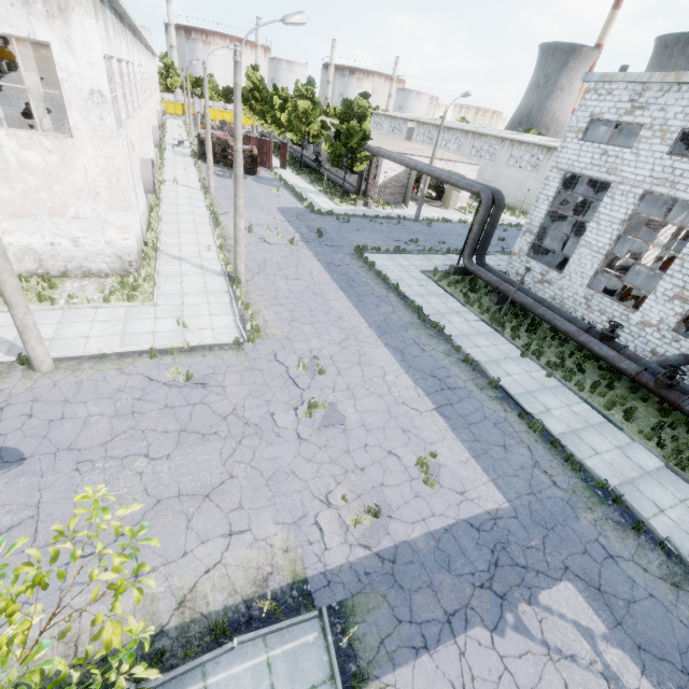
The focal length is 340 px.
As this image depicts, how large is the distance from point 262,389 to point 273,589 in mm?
5692

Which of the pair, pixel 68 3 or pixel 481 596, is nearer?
pixel 481 596

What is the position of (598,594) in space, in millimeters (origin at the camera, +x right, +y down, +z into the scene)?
(5589, 5517, 7594)

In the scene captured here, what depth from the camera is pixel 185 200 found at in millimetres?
26594

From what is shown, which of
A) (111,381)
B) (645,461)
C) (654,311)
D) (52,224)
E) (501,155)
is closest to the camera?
(111,381)

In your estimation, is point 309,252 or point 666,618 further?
point 309,252

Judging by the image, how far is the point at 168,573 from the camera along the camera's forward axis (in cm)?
664

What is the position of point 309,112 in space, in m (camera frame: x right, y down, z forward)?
(-4.16, -27.59, 40.97)

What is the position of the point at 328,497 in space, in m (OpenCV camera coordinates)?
(-0.38, 3.71, 8.33)

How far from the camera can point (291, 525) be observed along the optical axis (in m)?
7.75

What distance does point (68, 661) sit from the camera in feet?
17.9

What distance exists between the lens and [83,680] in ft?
16.7

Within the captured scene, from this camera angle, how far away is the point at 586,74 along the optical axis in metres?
18.1

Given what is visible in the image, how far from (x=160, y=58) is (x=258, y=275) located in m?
95.5

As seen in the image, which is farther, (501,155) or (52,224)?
(501,155)

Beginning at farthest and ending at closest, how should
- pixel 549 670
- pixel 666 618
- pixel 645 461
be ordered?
1. pixel 645 461
2. pixel 666 618
3. pixel 549 670

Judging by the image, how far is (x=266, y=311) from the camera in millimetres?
15117

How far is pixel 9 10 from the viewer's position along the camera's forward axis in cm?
1019

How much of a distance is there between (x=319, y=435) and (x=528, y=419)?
7440 mm

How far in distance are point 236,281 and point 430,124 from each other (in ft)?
200

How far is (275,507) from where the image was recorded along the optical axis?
802 centimetres

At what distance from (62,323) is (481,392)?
15343 mm

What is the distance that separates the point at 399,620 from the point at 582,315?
759 inches
